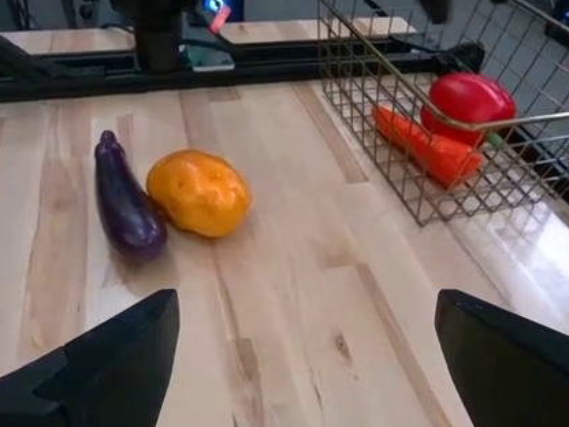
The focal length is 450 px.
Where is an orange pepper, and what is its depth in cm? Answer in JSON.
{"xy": [450, 160], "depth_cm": 41.5}
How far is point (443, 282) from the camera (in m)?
0.358
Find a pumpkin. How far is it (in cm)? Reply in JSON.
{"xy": [199, 190], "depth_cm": 33.9}
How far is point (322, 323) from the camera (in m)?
0.324
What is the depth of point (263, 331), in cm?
31.6
